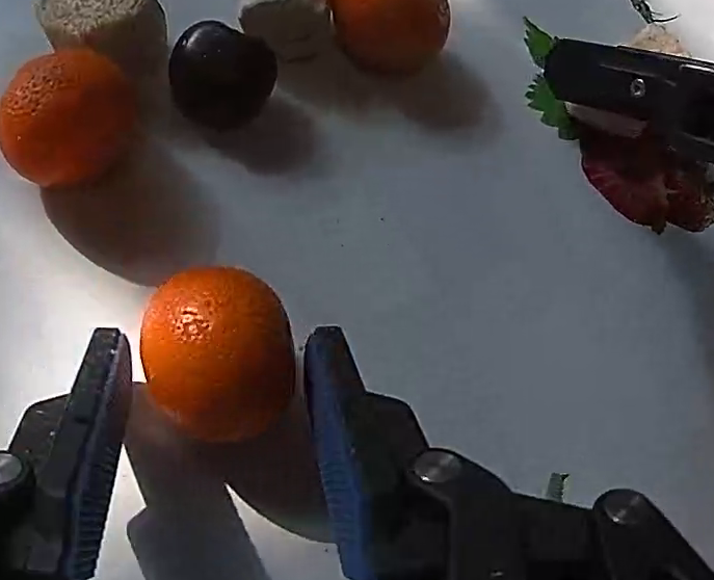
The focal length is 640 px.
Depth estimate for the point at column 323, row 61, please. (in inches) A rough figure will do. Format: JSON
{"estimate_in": 7}
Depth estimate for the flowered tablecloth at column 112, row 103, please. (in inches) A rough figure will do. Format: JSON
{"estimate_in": null}
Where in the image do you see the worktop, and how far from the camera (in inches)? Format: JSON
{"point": [428, 209], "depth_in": 6}
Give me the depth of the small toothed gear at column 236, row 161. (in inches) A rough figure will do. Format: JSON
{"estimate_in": null}
